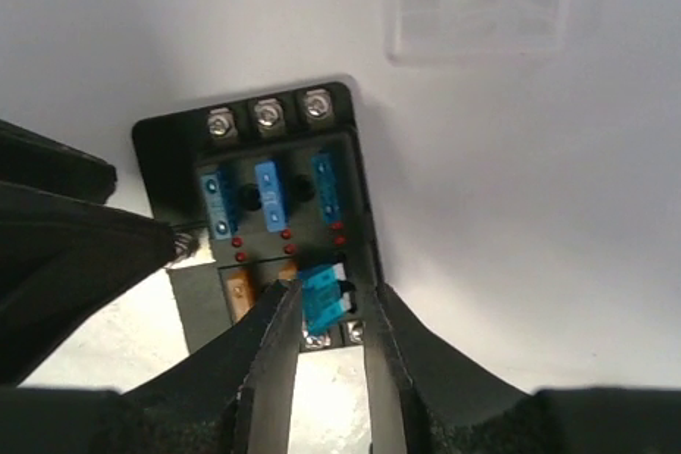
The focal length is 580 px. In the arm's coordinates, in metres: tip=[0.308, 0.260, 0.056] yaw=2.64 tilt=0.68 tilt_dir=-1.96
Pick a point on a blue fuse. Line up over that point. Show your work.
Blue fuse: at (267, 175)
Where the gripper would land: (327, 275)
Gap right in the picture ≈ -0.016 m
Gap up in the picture ≈ 0.029 m
Picture right, in the arm's axes = (cos(yaw), sin(yaw)) = (cos(2.64), sin(2.64)) = (-0.877, 0.481)
Picture up, in the arm's axes = (-sin(yaw), cos(yaw)) = (-0.481, -0.877)
Move = gap right · picture right + gap up · picture up = -0.016 · (-0.877, 0.481) + 0.029 · (-0.481, -0.877) = (0.000, -0.033) m
Goal = tip + move = (0.308, 0.260) + (0.000, -0.033) = (0.308, 0.227) m
Length of the move = √(0.000² + (-0.033)²) = 0.033 m
Lined up to begin with (within 0.02 m)? 0.033 ≥ 0.02, so no
